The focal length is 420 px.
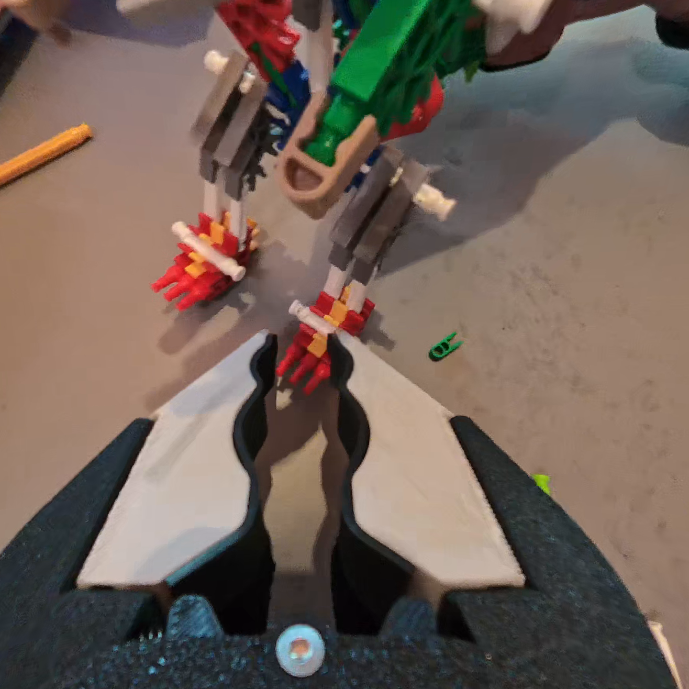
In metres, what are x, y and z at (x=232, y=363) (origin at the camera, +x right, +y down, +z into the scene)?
(-0.031, 0.006, 0.113)

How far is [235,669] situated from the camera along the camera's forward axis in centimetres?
4.5

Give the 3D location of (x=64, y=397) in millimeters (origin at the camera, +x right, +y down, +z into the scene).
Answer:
(-109, 21, 152)

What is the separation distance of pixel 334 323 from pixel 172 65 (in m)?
0.173

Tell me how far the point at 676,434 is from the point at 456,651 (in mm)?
189

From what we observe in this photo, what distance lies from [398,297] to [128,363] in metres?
0.117

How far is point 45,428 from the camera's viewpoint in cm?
14.7

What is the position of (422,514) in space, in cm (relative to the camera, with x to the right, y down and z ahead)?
(1.3, 3.0, 7.2)

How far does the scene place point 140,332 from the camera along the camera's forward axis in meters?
0.167

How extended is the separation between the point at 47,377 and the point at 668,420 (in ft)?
0.845

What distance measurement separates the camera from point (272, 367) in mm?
135

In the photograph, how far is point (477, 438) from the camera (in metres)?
0.091

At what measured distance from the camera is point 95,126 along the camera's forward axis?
198 mm

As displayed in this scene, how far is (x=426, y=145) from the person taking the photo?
22.6 centimetres

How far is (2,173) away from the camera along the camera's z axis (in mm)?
175

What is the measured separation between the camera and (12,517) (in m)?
0.134

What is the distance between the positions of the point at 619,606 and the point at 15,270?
0.216 m
